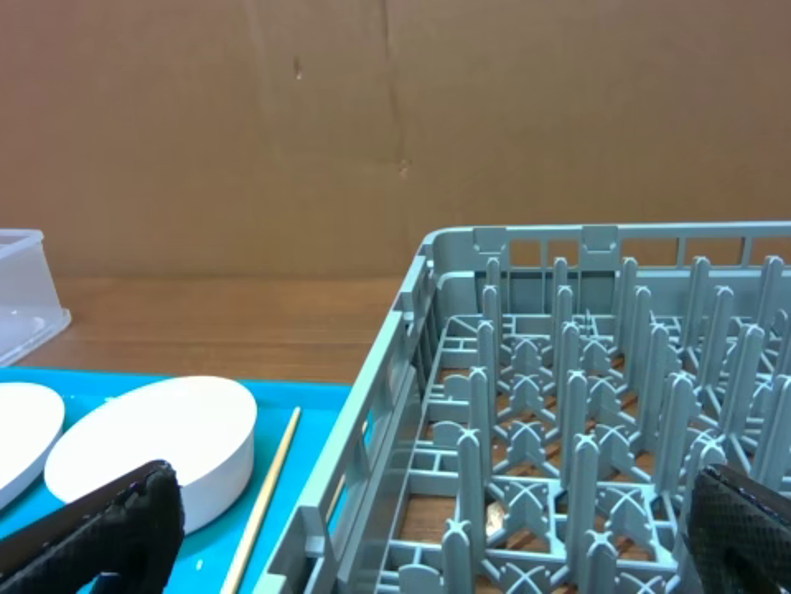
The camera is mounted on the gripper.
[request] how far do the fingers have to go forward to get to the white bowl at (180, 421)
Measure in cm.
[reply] 22.6
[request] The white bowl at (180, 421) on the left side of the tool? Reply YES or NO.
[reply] YES
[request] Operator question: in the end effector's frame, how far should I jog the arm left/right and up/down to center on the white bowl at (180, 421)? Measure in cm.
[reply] 17.7 to the left / 16.2 down
